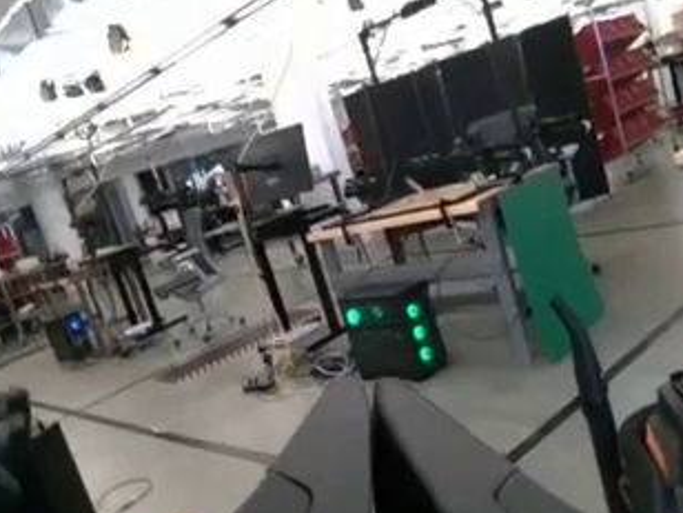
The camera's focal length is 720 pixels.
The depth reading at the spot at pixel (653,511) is 1.34 metres.
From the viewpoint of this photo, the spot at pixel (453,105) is 4.58 metres away.
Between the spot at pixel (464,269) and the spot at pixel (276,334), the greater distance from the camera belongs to the spot at pixel (276,334).
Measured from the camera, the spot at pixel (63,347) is 5.49 metres away.
